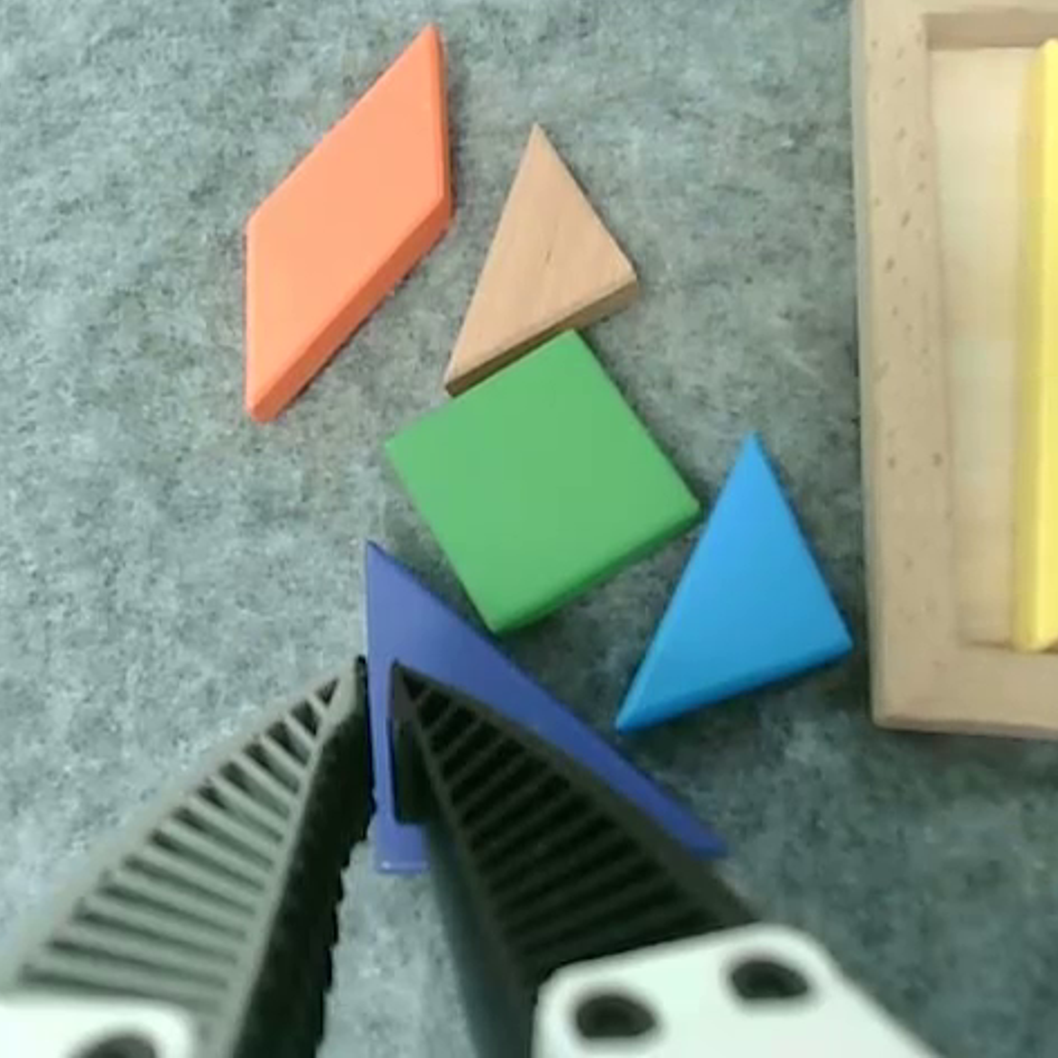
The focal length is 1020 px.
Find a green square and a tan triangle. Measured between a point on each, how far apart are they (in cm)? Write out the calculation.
Green square: at (536, 476), depth ≈ 14.8 cm
Tan triangle: at (557, 272), depth ≈ 16.1 cm
Difference in the image plane ≈ 3.3 cm
Depth difference = 16.1 − 14.8 = 1.3 cm
Total distance = √(difference in the image plane² + depth difference²) = √(3.3² + 1.3²) = 3.5 cm
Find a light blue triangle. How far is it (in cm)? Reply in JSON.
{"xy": [749, 619], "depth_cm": 13.5}
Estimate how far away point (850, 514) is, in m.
0.15
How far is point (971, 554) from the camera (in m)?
0.14
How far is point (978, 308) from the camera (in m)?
0.15
